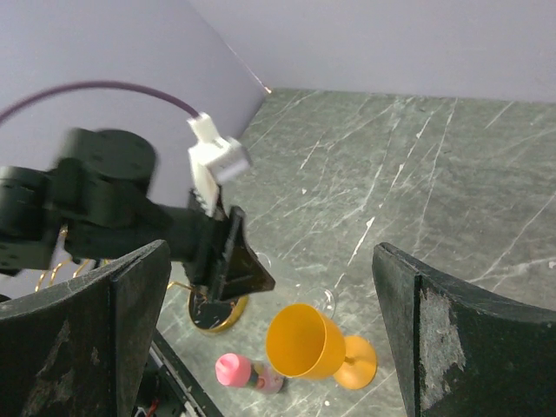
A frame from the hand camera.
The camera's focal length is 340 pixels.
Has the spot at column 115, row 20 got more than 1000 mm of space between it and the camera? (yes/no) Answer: no
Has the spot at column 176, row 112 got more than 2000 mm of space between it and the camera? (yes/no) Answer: no
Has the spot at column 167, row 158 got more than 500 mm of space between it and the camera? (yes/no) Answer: yes
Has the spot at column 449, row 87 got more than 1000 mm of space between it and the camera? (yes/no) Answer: no
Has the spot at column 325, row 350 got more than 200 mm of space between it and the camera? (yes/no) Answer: yes
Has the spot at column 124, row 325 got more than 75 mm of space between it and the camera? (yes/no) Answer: yes
